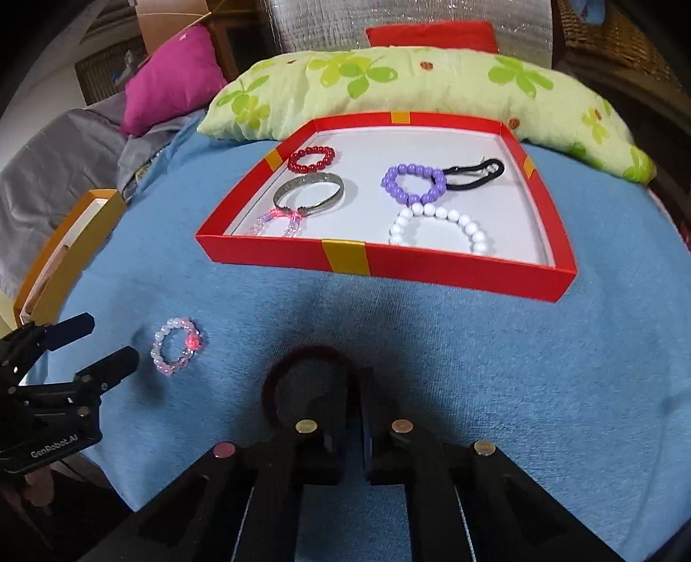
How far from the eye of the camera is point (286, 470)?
5.9cm

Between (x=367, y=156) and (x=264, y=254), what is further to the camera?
(x=367, y=156)

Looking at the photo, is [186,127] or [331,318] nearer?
[331,318]

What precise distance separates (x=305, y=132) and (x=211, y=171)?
170 mm

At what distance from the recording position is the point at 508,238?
0.163 meters

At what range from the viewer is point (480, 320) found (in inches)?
5.33

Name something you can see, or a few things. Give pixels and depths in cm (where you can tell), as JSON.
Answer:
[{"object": "pink-white bead bracelet", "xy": [177, 346]}, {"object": "red tray", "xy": [389, 264], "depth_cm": 14.9}, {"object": "dark red ring bracelet", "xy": [281, 372]}]

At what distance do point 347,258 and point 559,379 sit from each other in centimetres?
14.1

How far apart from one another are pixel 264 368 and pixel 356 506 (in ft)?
0.292

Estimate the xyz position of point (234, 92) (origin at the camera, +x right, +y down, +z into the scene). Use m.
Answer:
(-0.209, -0.385, 0.331)

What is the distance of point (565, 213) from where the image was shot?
0.177m

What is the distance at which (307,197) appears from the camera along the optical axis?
0.738ft

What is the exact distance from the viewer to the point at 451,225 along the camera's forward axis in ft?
0.575

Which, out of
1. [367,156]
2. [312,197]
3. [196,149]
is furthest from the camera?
[196,149]

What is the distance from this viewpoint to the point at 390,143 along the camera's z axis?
0.882ft

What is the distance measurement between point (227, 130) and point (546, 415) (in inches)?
21.48

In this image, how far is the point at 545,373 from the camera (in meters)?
0.111

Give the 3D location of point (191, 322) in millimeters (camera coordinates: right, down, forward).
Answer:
(-117, 13, 171)
